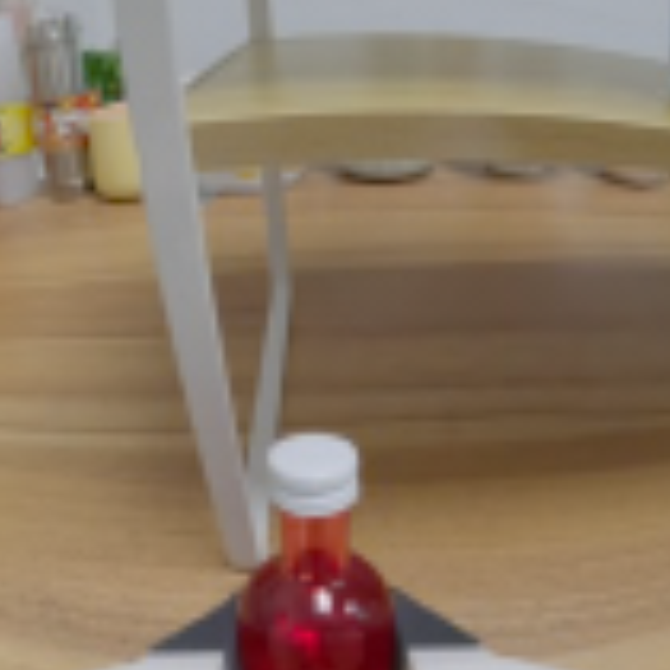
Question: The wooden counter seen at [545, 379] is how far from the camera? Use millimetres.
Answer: Somewhere near 277 mm.

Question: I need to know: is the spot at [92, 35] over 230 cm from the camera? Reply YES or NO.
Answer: NO.

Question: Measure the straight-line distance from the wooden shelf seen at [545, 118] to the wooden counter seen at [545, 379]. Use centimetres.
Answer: Looks like 20.0 cm.

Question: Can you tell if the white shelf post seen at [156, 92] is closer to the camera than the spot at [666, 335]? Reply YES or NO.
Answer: YES.

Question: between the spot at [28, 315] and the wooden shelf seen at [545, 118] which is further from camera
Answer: The more distant is the spot at [28, 315].

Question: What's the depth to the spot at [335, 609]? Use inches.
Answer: It's roughly 3.9 in from the lens.

